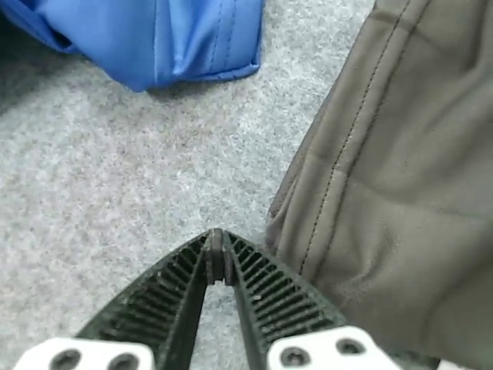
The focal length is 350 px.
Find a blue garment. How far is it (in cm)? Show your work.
Pixel: (162, 38)
Edge pixels: (47, 45), (259, 45)
Size in the image = 259 − 47 = 212 px
Physical size ≈ 8.7 cm
Distance from the camera = focal length × physical size ÷ size in the image = 350 × 8.7 ÷ 212 = 14.4 cm
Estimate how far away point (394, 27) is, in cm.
13.6
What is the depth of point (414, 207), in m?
0.127
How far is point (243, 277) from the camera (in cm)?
10.1
